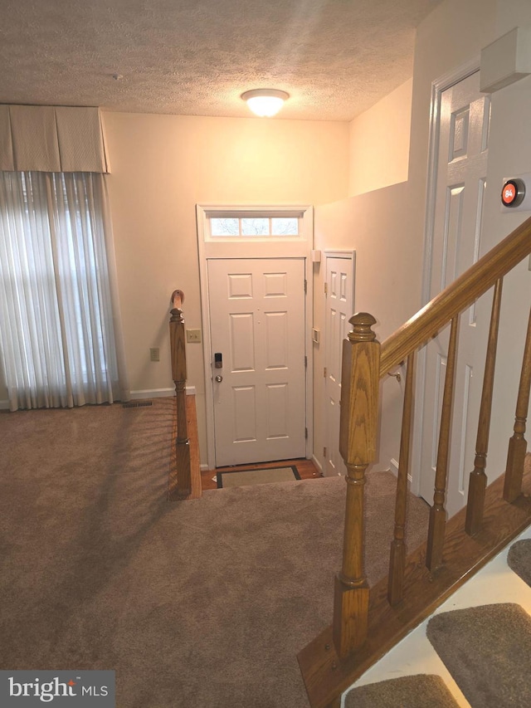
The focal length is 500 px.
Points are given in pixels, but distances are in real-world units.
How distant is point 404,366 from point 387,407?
37 cm

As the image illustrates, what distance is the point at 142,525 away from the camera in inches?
96.3

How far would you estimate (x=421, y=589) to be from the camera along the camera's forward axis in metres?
1.51

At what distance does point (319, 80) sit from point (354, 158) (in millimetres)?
1204

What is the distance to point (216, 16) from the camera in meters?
2.36

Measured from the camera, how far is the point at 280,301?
462 centimetres

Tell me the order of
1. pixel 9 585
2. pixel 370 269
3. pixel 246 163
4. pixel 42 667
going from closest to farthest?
pixel 42 667
pixel 9 585
pixel 370 269
pixel 246 163

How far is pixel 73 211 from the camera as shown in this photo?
3955 millimetres

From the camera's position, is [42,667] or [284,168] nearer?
[42,667]

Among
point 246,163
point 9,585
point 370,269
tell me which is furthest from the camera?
point 246,163

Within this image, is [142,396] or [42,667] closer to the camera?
[42,667]

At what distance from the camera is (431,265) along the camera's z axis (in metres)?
2.59

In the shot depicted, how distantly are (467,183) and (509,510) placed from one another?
144 centimetres

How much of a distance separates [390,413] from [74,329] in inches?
104

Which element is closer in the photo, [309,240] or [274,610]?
[274,610]

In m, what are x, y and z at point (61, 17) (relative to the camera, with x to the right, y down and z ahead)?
(-0.95, -1.58, 2.33)

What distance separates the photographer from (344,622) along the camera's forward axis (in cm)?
143

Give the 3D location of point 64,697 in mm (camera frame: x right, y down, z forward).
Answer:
(-652, 1113, 1610)

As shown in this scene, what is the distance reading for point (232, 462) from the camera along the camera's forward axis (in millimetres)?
4766

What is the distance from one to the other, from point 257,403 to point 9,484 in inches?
93.2

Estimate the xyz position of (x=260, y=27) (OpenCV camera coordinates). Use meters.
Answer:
(-0.02, -1.63, 2.48)

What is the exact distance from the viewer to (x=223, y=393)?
4.65 meters

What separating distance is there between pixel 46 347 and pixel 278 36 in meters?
2.89
